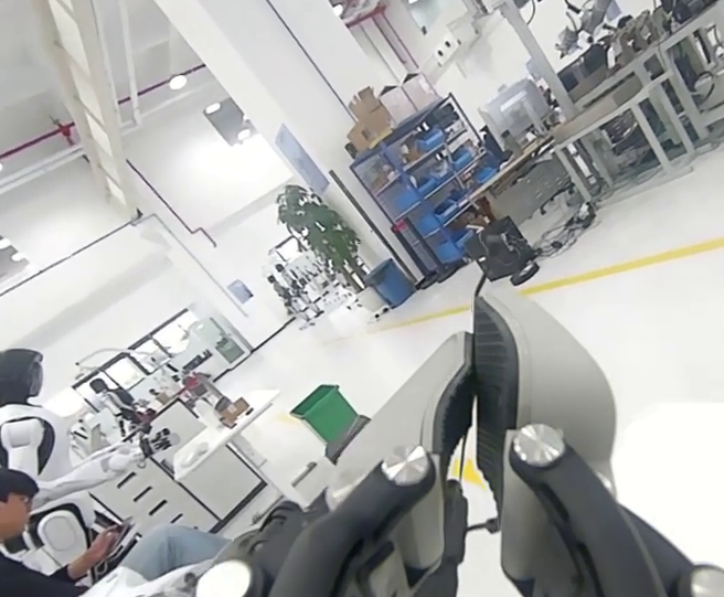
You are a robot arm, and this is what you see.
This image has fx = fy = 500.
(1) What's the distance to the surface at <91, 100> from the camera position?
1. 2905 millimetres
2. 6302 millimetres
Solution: 2. 6302 millimetres
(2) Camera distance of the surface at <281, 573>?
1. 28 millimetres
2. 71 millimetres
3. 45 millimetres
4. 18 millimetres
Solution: 2. 71 millimetres
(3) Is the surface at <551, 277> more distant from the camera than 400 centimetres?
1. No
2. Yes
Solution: 1. No
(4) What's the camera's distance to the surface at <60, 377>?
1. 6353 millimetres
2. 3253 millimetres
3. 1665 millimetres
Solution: 1. 6353 millimetres
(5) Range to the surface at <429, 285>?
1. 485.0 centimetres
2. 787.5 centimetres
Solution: 1. 485.0 centimetres
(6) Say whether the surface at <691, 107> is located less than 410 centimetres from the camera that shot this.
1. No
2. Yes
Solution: 2. Yes
